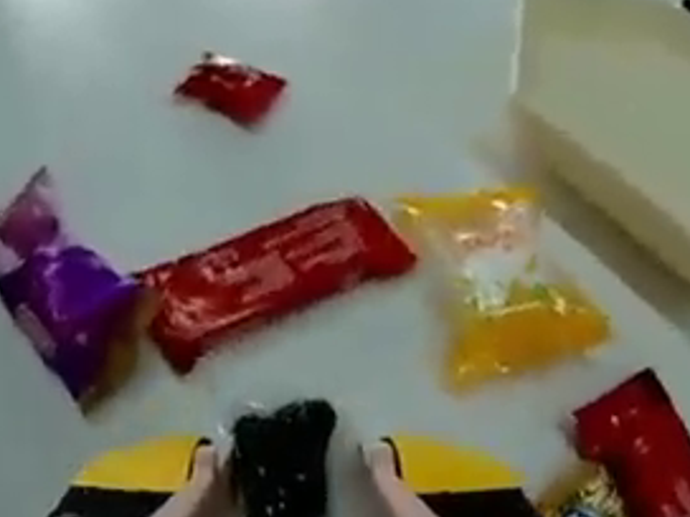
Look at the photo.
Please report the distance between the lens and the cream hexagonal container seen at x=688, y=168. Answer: about 0.220 meters
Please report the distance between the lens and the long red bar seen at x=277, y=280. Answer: about 0.158 meters
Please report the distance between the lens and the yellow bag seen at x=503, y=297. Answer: about 0.154 meters
